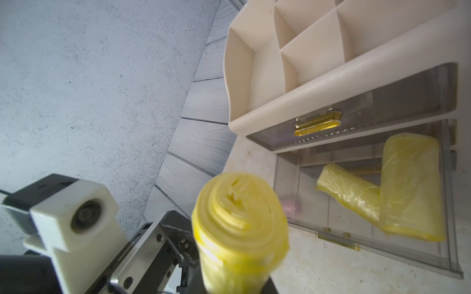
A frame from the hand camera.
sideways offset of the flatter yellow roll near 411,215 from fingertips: 17.1 cm right.
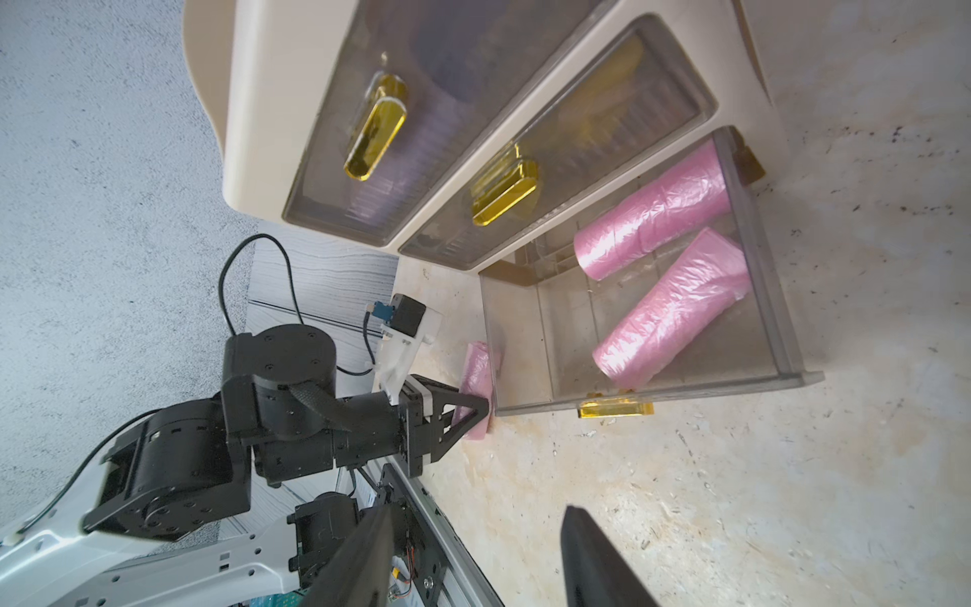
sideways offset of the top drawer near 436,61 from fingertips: 1.7 cm left.
